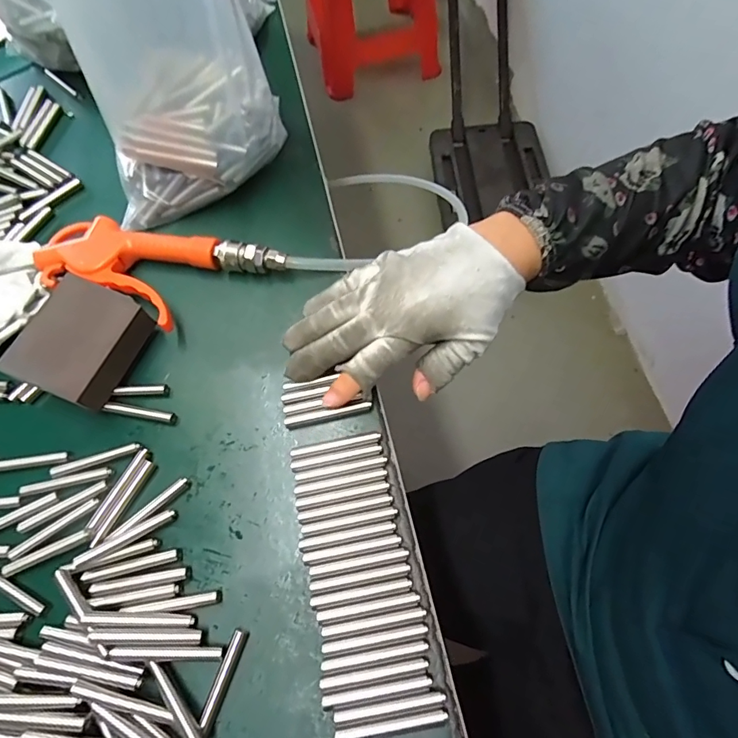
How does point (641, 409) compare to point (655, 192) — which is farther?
point (641, 409)

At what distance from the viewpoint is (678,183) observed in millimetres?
278

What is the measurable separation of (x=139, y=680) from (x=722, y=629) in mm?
294

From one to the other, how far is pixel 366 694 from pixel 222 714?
0.263 feet

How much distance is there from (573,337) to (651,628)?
0.99 metres

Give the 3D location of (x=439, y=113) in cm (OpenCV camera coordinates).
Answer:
(24.7, -89.6, 156.7)

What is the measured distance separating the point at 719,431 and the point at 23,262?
493mm

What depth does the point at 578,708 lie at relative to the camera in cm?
33.1

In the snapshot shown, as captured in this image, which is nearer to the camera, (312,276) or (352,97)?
(312,276)

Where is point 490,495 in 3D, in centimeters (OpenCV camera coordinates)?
(12.1, 12.6, 44.4)

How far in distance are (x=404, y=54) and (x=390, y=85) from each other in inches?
3.90

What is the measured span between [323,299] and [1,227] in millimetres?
297

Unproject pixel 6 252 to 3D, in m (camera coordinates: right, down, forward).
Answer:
(-0.285, -0.091, 0.351)

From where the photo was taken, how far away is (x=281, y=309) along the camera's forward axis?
33.6 cm

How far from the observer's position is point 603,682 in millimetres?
332

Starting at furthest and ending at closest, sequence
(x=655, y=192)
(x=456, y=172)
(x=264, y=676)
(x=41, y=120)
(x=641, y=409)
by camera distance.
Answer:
(x=456, y=172) → (x=641, y=409) → (x=41, y=120) → (x=655, y=192) → (x=264, y=676)

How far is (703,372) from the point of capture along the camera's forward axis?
1.10 m

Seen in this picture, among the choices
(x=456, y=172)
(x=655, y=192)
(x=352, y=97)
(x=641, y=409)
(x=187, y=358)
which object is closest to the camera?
(x=655, y=192)

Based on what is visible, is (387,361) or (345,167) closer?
(387,361)

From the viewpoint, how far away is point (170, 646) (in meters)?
0.24

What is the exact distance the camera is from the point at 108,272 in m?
0.34

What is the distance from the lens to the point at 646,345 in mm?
1135

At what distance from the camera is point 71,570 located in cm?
26.8
